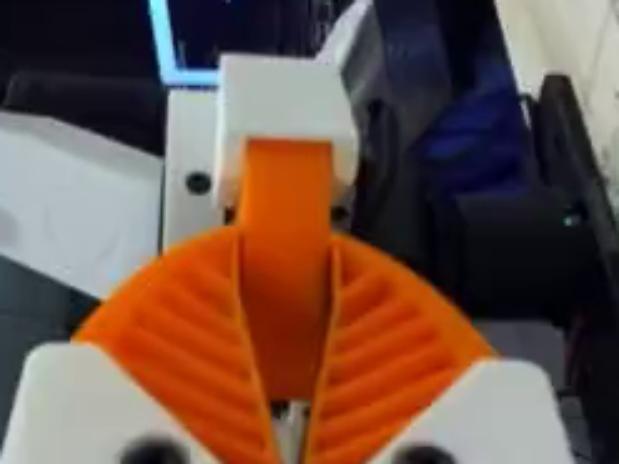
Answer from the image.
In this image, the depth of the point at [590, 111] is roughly eighteen inches.
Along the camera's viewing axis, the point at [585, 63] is eighteen inches out.
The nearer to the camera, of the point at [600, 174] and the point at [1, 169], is the point at [1, 169].
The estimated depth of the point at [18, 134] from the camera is thirteen inches.
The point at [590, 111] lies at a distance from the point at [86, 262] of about ten inches.
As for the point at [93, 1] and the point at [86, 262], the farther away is the point at [93, 1].
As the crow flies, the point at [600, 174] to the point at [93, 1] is one hundred twenty-five inches.
